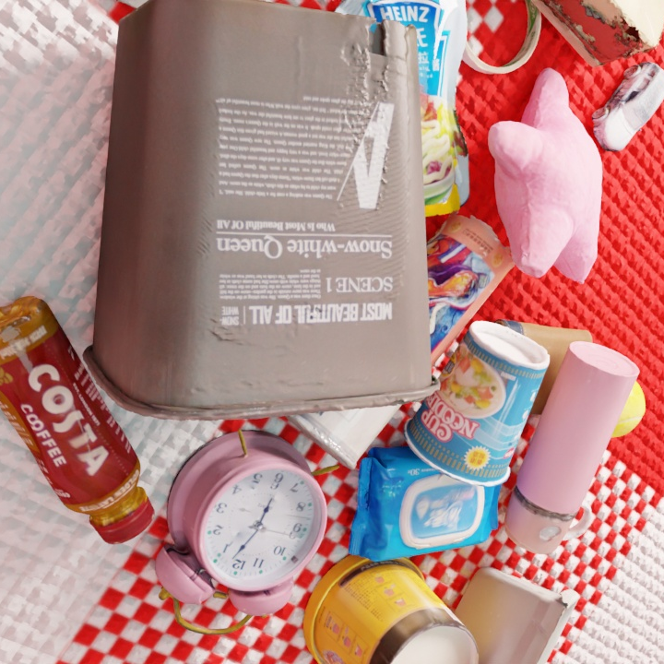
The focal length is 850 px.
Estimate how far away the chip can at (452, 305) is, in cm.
67.5
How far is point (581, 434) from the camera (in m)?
0.746
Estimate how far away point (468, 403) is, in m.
0.646
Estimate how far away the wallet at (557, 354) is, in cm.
78.2
